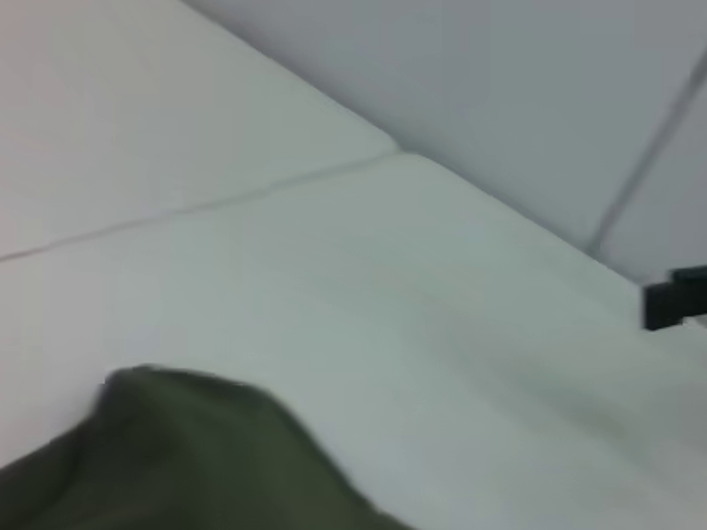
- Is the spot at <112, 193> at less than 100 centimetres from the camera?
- Yes.
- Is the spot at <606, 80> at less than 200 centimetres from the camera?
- Yes.
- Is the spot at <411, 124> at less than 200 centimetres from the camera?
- Yes.
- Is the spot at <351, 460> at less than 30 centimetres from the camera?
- No.
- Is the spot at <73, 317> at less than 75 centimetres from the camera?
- Yes.
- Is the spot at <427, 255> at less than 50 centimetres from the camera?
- No.
